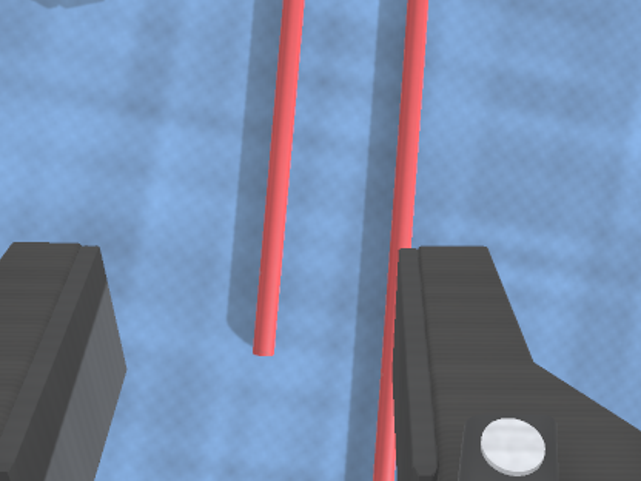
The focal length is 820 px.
What depth does the camera see the point at (347,162) at? [centimeters] Return JSON. Answer: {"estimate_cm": 11.8}
Compute the norm of the vector from the point at (324,253) to the point at (600,2). [centimeters] Return JSON. Answer: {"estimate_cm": 5.6}
Report the depth value at the point at (592,235). [centimeters] Return JSON. Answer: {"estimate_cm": 12.2}
How far into the scene is the point at (324,253), counting from the camera? [centimeters] Return JSON. Answer: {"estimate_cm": 11.9}
How far back from the lens is the point at (255,110)? [centimeters] Return JSON. Answer: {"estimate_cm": 11.6}
